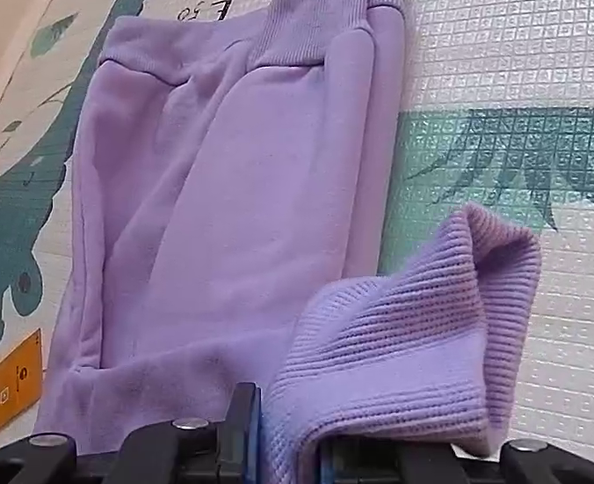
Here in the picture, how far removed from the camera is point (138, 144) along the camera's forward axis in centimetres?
42.6

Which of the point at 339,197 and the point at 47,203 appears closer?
the point at 339,197

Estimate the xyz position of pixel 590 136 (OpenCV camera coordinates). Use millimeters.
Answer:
(123, -44, 253)

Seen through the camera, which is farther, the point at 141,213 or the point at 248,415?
the point at 141,213

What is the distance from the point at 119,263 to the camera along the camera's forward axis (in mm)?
376

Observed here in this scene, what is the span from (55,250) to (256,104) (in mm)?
228

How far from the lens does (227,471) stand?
0.316 ft

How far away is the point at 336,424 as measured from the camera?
0.100 meters

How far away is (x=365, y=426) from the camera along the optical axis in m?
0.098

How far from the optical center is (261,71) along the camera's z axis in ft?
1.148

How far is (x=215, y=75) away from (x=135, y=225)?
0.106m

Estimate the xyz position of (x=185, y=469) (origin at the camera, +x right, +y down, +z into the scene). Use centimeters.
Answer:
(-1.7, 3.5, 9.6)

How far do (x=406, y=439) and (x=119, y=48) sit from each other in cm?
41.2

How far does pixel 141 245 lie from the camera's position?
1.223ft

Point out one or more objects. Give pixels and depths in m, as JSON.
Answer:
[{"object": "ribbed cuff", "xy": [406, 337], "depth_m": 0.105}]

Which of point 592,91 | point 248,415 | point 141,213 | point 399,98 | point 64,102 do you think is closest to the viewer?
point 248,415

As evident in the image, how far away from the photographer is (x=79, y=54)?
0.619m

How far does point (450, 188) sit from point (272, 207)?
8.2 cm
